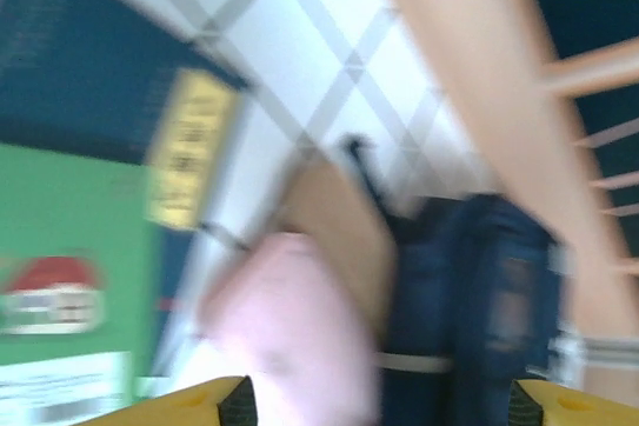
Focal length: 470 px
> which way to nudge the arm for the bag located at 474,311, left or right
right
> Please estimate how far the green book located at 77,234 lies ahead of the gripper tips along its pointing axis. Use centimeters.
11.1 centimeters
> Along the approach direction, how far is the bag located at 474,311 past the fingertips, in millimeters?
223 millimeters
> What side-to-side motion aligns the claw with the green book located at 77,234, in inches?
left: 5.2 inches
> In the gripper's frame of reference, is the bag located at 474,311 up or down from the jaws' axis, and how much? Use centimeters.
down: 14.0 centimeters
